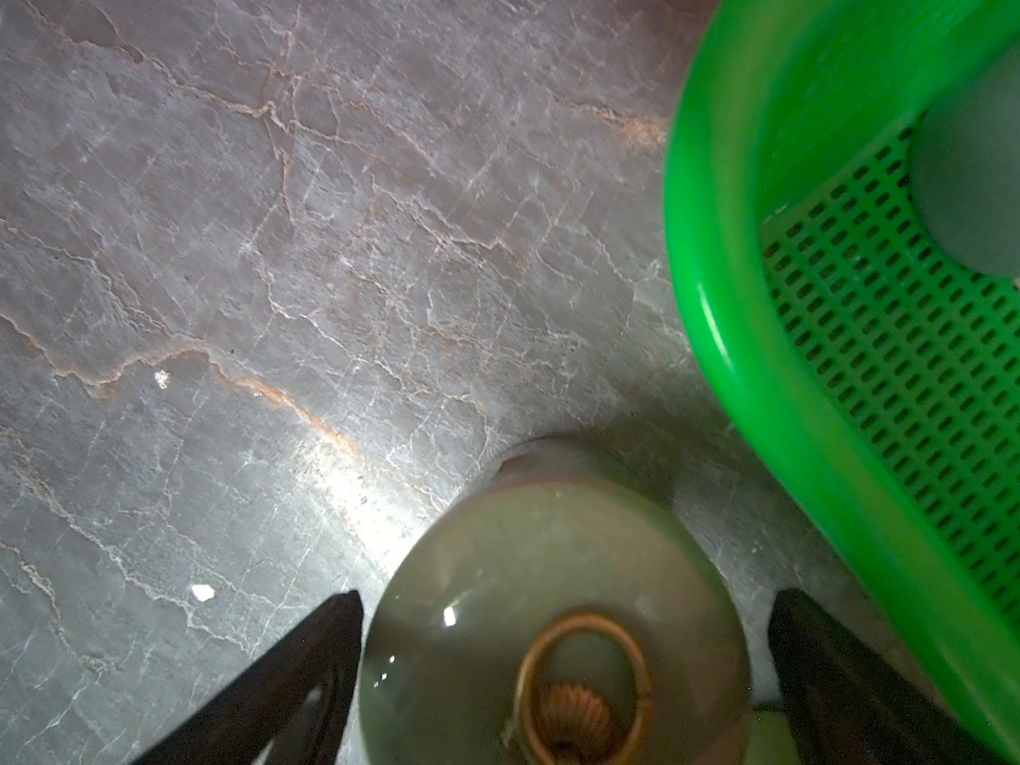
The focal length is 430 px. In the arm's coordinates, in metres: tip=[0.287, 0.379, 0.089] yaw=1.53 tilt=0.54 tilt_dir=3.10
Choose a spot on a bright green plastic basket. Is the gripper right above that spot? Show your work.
Bright green plastic basket: at (972, 450)
Going straight down, the gripper lands at: (561, 620)
Error right in the picture ≈ 0.164 m
Error up in the picture ≈ 0.031 m
Picture right, in the arm's axes = (cos(yaw), sin(yaw)) = (cos(1.53), sin(1.53)) = (0.041, 0.999)
Picture up, in the arm's axes = (-sin(yaw), cos(yaw)) = (-0.999, 0.041)
Move = error right · picture right + error up · picture up = 0.164 · (0.041, 0.999) + 0.031 · (-0.999, 0.041) = (-0.024, 0.165) m
New position = tip + move = (0.287, 0.379) + (-0.024, 0.165) = (0.263, 0.544) m
Length of the move = √((-0.024)² + 0.165²) = 0.167 m
Lined up (within 0.02 m)? 0.167 ≥ 0.02, so no
